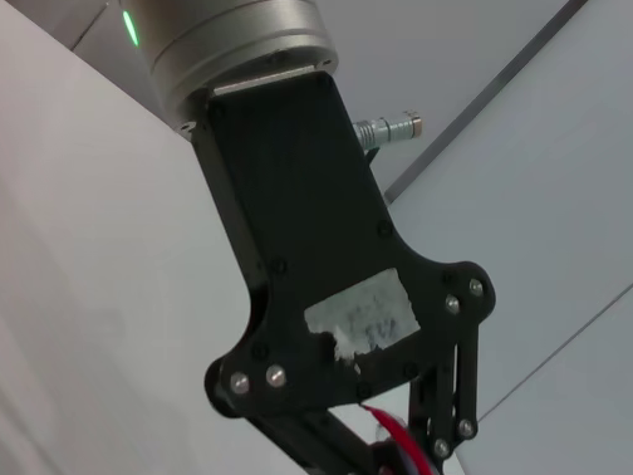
The camera's distance to the surface at (408,308) comes out to 14.8cm.
The picture puts the zipper at (416,468) at a depth of 14.3cm.
Behind the surface at (185,28), at a greater camera distance, sits the surface at (485,243), by 49.2cm.
Between the surface at (185,282) and the surface at (239,393), the object deeper in the scene is the surface at (185,282).
